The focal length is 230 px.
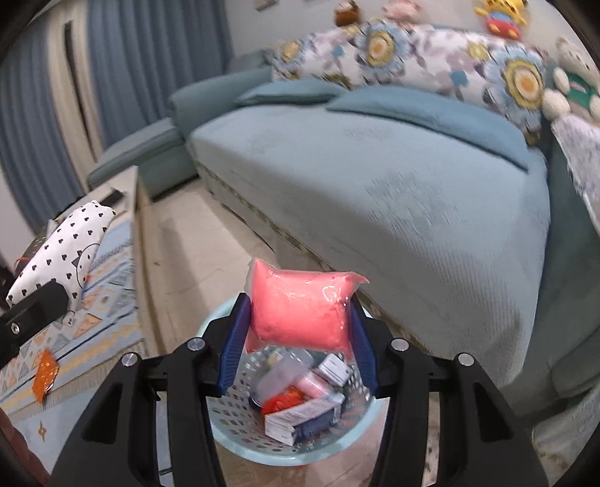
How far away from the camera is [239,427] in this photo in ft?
0.799

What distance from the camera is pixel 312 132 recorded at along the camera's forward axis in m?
0.587

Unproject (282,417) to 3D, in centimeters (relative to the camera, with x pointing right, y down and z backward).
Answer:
(-2.5, 25.8, -27.5)

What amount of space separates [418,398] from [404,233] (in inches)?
11.52

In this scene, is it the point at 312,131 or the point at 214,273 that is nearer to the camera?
the point at 312,131

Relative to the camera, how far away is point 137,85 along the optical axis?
1.427 m

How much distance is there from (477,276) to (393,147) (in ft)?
1.080

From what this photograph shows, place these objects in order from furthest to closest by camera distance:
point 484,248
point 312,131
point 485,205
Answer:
point 312,131 > point 485,205 > point 484,248

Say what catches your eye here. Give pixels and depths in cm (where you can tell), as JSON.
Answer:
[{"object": "pink plastic pouch", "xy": [300, 301], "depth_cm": 10.5}, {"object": "orange wrapper", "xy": [46, 375]}]

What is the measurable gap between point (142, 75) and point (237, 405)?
2555mm

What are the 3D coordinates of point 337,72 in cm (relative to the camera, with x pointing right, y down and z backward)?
(16.5, -74.1, -80.8)

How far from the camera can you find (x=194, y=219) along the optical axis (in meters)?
1.119

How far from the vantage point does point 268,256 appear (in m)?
0.854

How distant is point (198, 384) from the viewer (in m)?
0.058

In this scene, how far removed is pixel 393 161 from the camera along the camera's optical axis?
1.349 feet

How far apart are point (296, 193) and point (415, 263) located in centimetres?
27.8

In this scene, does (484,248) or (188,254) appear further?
(188,254)

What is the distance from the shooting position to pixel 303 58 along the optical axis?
0.885 metres
